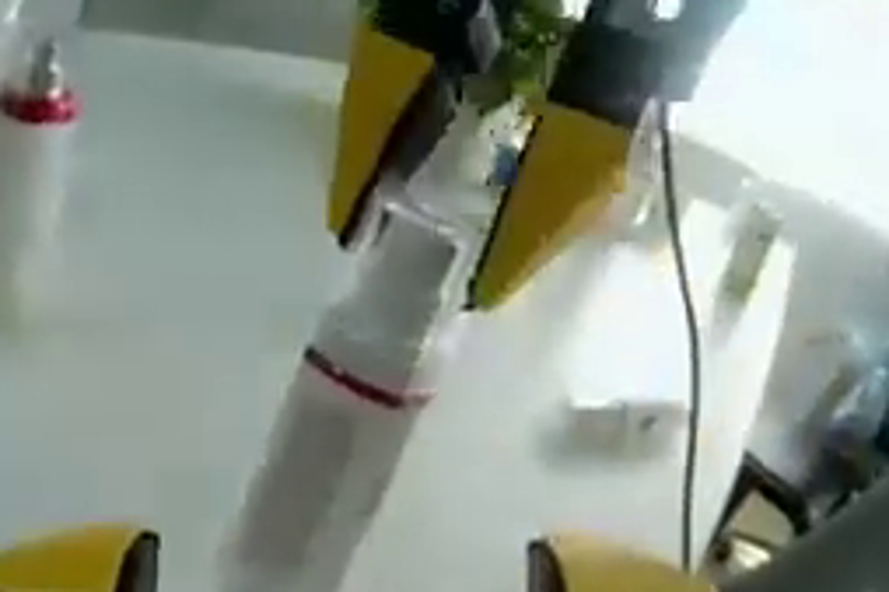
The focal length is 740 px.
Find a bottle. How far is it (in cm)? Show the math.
Pixel: (372, 366)
Endpoints: (290, 390), (404, 443)
Apparent size = sqrt((404 - 290)**2 + (443 - 390)**2) = 126 px
Actual size ~ 2.9 cm
Depth = focal length * actual size / apparent size = 740 * 2.9 / 126 = 17.0 cm
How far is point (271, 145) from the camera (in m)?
0.911
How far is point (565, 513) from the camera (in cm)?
38.9
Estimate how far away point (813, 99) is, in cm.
195.3
